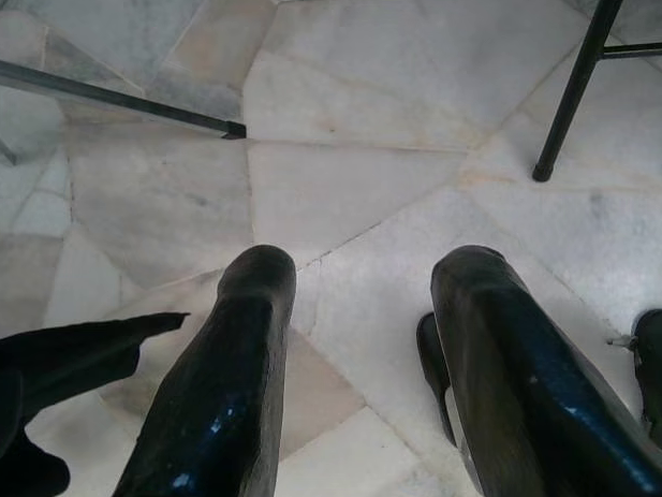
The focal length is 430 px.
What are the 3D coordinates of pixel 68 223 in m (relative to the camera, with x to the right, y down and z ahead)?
(-0.431, -0.040, 0.704)

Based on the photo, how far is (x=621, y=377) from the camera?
1.884ft

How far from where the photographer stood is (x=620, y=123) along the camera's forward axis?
59.7 cm

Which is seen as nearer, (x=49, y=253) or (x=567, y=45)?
(x=567, y=45)

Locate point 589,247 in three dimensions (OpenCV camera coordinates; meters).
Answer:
(0.356, -0.001, 0.591)

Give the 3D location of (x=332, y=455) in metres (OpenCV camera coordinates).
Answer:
(0.002, 0.296, 0.612)

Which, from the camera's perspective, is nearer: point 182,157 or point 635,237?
point 635,237

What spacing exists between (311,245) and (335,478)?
334 millimetres

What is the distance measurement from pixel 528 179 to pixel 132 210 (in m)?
0.60

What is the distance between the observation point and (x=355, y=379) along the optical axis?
24.20 inches

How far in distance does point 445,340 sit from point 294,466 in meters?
0.60

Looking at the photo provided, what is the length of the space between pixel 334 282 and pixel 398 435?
23.1cm

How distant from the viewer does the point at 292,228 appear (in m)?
0.65

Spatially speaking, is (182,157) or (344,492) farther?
(182,157)

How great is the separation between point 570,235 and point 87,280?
733mm

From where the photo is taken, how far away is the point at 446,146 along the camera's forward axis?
624 mm

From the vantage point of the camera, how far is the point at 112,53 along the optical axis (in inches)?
28.19

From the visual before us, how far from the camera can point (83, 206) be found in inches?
27.61

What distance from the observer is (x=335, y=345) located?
24.52 inches

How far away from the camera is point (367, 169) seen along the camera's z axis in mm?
638

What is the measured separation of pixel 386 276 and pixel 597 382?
554mm
